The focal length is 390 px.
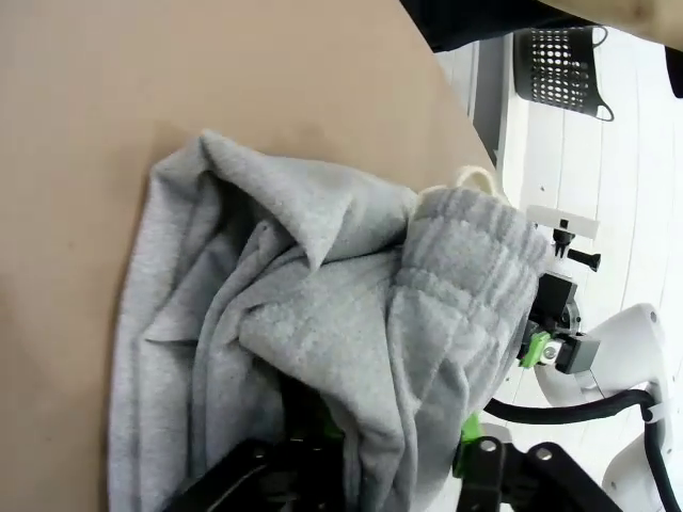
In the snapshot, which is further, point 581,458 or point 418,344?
point 581,458

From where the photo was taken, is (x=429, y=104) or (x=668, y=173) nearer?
(x=429, y=104)

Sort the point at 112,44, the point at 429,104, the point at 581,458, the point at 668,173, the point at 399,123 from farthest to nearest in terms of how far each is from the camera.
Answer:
the point at 581,458
the point at 668,173
the point at 429,104
the point at 399,123
the point at 112,44

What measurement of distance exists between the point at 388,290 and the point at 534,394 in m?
1.82

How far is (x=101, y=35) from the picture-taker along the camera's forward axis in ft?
0.24

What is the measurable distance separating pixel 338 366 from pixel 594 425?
75.89 inches

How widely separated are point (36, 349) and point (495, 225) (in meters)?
0.14

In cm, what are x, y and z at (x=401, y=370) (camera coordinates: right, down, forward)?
(1.6, 3.0, 10.1)

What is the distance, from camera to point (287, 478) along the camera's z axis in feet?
0.30

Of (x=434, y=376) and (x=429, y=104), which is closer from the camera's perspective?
(x=434, y=376)

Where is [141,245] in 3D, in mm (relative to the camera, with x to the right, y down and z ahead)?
(-55, -4, 97)

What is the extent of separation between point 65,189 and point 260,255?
2.15 inches

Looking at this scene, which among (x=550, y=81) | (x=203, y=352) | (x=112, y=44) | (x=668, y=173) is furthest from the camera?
(x=668, y=173)

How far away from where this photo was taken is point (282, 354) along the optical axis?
0.09 m

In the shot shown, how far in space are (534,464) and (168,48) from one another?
0.497ft

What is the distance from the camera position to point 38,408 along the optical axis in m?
0.07

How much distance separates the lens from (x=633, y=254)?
1.34 metres

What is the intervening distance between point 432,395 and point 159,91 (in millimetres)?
114

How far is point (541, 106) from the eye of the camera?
1.47 m

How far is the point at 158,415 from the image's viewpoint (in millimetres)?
101

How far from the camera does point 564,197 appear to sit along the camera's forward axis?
1.46 metres

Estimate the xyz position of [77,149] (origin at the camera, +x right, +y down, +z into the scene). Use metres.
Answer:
(-0.064, -0.027, 0.076)

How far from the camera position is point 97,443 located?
0.09 metres
